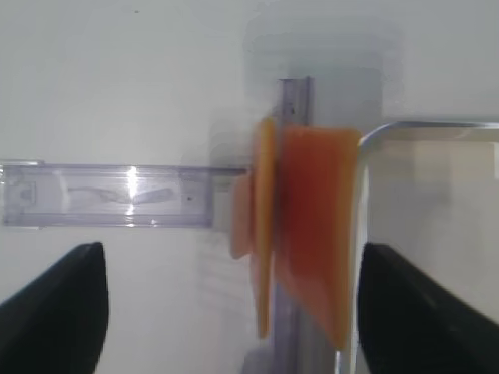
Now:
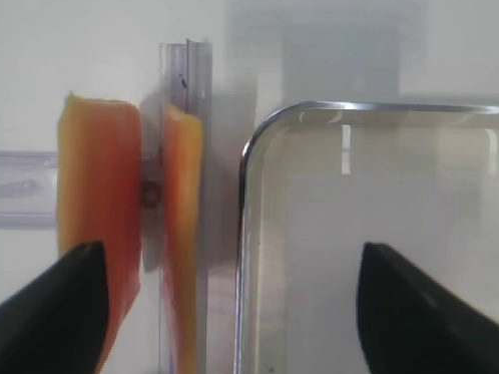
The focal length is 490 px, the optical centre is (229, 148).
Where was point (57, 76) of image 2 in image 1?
[191, 106]
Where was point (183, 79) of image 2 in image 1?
[292, 107]
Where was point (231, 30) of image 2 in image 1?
[330, 69]
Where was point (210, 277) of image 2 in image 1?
hidden
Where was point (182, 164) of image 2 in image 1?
[346, 164]
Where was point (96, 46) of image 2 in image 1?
[223, 82]
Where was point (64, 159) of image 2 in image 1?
[268, 161]
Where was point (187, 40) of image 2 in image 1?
[295, 77]
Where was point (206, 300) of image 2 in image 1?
hidden
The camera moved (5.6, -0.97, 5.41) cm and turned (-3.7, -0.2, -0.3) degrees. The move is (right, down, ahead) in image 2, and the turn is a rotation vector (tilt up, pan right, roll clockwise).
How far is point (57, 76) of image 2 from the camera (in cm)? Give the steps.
Same point in image 1: (191, 106)
Lens distortion: small
Corrected for the turn = (191, 106) rotated by (3.7, 0.2, 0.3) degrees = (193, 74)
Disparity in x = 193 − 57 = 136 px
Pixels from centre = 193 − 229 = -36 px
Depth = (focal length × move right − pixels from centre × move ahead) / disparity = (490 × 5.6 − (-36) × 5.41) / 136 = (2744 − (-194.76)) / 136 = 2938.76 / 136 = 21.6 cm
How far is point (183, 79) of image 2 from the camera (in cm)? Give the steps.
Same point in image 1: (292, 107)
Lens distortion: small
Corrected for the turn = (292, 107) rotated by (3.7, 0.2, 0.3) degrees = (295, 75)
Disparity in x = 295 − 183 = 112 px
Pixels from centre = 295 − 229 = 66 px
Depth = (focal length × move right − pixels from centre × move ahead) / disparity = (490 × 5.6 − 66 × 5.41) / 112 = (2744 − 357.06) / 112 = 2386.94 / 112 = 21.3 cm
